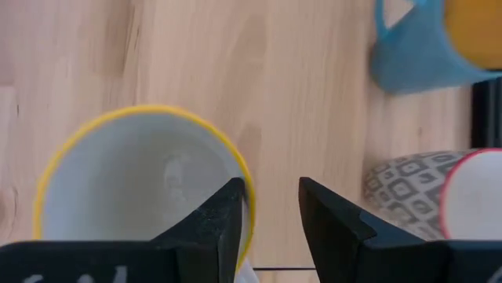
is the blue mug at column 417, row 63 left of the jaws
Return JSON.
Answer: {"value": false}
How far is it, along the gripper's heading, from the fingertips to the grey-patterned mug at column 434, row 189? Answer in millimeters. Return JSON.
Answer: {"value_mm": 67}
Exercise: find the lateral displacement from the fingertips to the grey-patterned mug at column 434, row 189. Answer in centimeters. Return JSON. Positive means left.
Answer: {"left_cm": -12.7}
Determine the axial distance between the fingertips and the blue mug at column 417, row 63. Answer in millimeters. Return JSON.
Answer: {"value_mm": 133}
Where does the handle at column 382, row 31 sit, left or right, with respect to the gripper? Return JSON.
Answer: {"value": "right"}
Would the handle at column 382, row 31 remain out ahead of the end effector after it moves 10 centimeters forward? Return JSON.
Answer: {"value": true}
